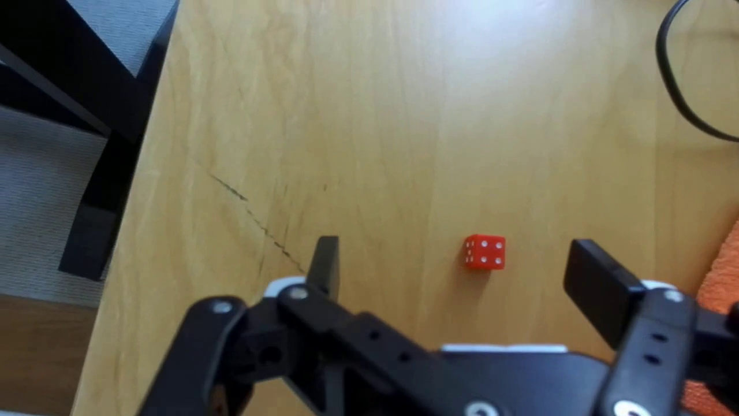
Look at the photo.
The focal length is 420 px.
**To grasp the die, what opening width is needed?
A: 2 centimeters B: 3 centimeters**
A

**How far is the die from where the picture was taken?
A: 20 centimeters B: 31 centimeters**
A

